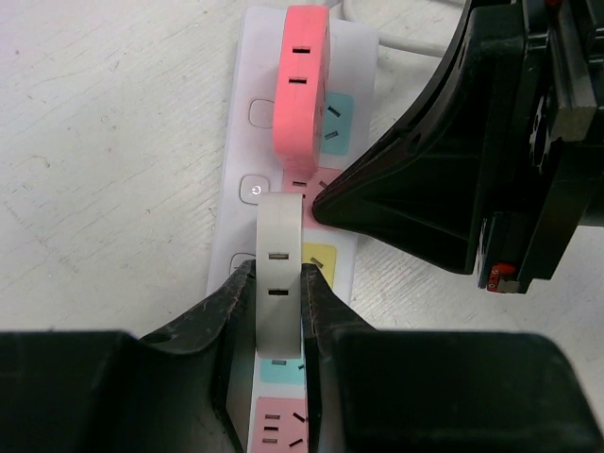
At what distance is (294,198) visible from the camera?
0.449ft

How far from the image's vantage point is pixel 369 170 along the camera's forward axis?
15.8 centimetres

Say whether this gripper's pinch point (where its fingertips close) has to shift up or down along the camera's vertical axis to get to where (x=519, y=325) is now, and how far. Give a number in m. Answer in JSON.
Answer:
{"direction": "down", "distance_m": 0.047}

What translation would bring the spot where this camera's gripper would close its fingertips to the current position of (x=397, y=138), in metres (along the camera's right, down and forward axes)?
(0.048, -0.054, 0.002)

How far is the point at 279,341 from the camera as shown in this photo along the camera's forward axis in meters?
0.124

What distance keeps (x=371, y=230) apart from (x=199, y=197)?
106 millimetres

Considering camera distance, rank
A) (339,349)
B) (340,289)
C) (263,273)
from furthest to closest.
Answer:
(340,289) > (263,273) > (339,349)

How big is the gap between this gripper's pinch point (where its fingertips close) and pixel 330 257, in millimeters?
62

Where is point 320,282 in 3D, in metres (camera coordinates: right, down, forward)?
(0.008, 0.017, 0.118)

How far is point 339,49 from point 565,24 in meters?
0.136

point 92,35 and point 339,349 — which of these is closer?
point 339,349

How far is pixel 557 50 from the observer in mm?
89

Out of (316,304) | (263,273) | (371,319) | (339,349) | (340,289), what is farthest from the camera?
(371,319)

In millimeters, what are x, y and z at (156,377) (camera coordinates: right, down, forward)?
(-13, 14, 35)

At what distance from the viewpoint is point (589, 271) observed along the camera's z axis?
0.253 meters

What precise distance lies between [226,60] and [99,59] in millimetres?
75

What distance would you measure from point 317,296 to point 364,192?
73mm

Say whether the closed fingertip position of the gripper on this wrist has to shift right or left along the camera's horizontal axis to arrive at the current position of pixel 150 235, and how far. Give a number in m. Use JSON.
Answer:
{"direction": "left", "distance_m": 0.081}

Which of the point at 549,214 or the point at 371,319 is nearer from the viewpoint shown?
the point at 549,214

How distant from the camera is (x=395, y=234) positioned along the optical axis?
7.00 inches

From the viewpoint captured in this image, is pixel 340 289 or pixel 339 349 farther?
pixel 340 289

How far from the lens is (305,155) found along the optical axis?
0.162 m

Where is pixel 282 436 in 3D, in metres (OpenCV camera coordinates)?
(-0.007, 0.114, 0.203)

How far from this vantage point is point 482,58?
0.299ft

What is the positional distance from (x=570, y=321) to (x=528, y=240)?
18.2 cm

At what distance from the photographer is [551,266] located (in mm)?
125
